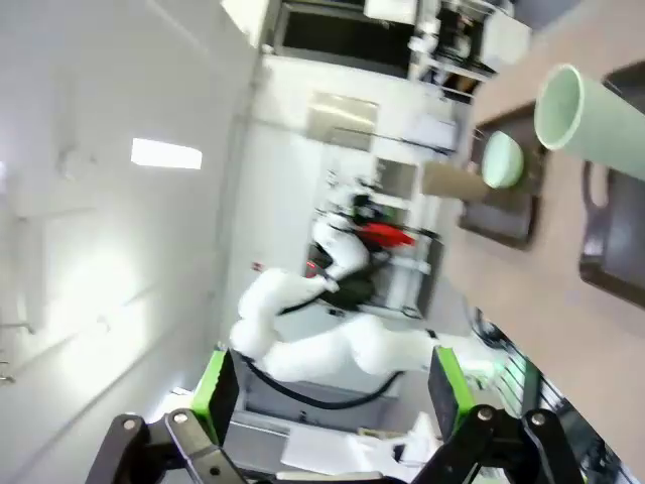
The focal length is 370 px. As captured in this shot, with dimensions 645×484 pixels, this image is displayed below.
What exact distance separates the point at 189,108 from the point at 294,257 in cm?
261.3

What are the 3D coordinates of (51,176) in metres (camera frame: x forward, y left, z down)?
(1.370, 1.312, -0.348)

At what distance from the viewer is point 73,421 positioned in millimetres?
1730

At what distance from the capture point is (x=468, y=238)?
937 mm

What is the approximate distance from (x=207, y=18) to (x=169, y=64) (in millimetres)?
698

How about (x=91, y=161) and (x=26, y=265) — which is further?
(x=91, y=161)

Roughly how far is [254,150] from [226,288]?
193.8cm

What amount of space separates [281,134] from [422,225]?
2248 mm

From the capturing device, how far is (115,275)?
2.146 m

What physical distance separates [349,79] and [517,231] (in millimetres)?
4433

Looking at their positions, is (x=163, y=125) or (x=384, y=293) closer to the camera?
(x=163, y=125)

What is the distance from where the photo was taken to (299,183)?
4.728 metres

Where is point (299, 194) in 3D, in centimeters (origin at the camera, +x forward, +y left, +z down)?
(475.0, 36.3, -73.4)

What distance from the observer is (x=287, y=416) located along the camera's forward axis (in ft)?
15.489

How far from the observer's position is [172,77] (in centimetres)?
228.9

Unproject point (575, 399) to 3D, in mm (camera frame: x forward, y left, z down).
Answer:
(377, -329, 198)

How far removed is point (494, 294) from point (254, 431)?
4.276 metres

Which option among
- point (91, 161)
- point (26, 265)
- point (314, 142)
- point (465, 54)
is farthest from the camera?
point (314, 142)

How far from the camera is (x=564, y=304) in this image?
1.510 ft

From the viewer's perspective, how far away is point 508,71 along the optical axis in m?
0.755

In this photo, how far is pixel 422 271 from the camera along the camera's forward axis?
15.967 ft

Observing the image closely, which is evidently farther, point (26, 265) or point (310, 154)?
point (310, 154)

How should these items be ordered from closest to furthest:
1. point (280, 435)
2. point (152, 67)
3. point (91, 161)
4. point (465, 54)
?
point (91, 161), point (152, 67), point (465, 54), point (280, 435)
